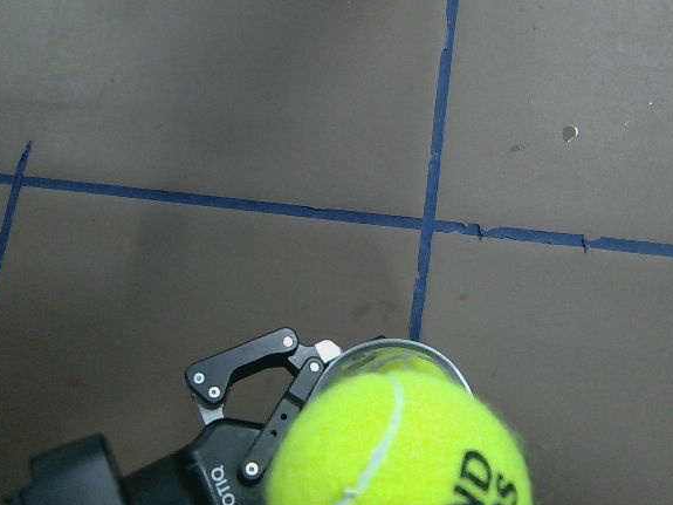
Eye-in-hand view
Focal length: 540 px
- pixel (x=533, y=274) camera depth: 43.6 cm
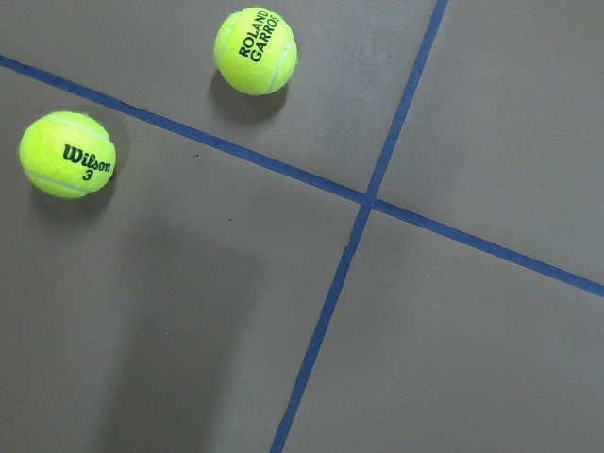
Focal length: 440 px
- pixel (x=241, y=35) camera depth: 33.7 cm
